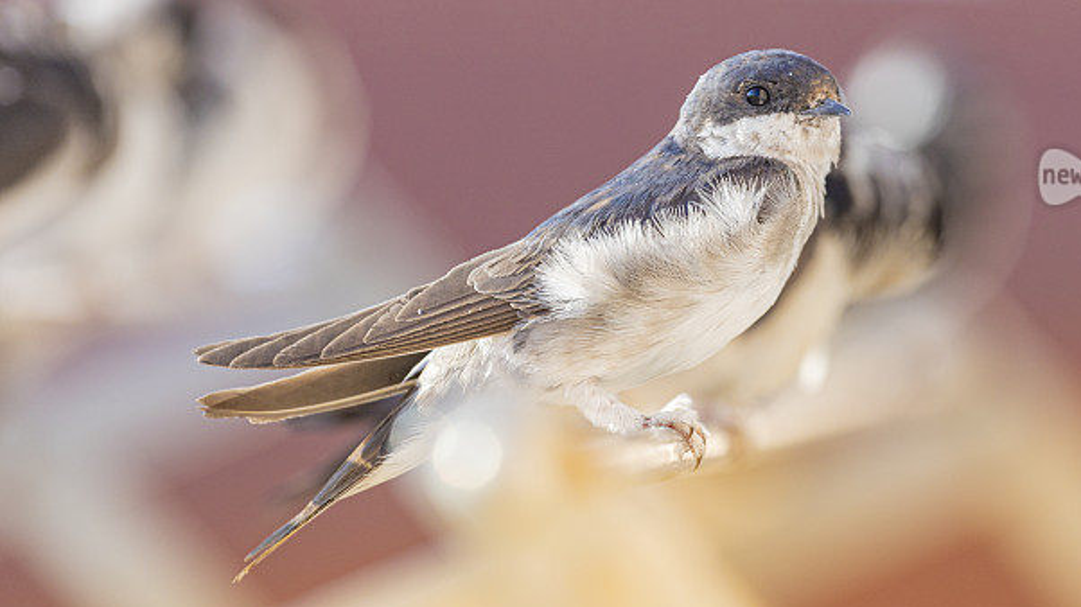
What is the direct line distance between the spot at <609, 225> and the perched swallow near <579, 288>? (in inches)
Answer:
about 0.5 inches
From where this photo was taken, how far away is the spot at <925, 112>? (in inches)
Answer:
about 19.5 inches
Depth of the perched swallow near <579, 288> from the viewer? (in inches)
Answer:
about 14.5 inches
How far back from the lens is the spot at <650, 309>? (in inches)
Answer:
about 14.4 inches
